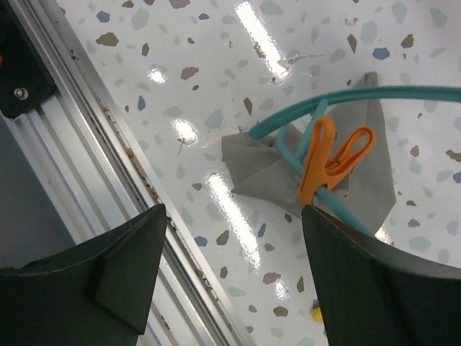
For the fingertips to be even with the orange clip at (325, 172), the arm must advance 2.1 cm.
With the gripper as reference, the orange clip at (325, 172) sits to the right.
